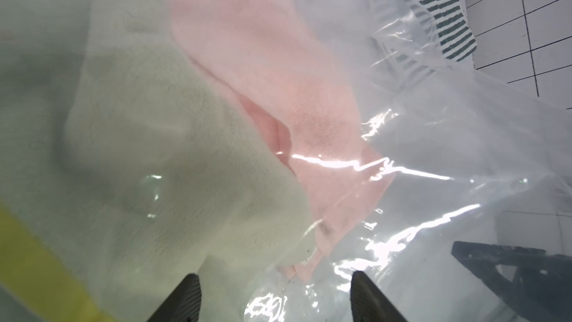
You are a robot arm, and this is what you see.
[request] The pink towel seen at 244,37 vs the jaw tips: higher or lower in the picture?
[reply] higher
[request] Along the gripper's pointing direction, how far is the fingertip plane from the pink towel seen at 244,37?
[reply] ~165 mm
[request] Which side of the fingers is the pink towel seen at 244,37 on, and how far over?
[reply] left: 17 mm
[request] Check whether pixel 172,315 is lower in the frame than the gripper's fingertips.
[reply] yes
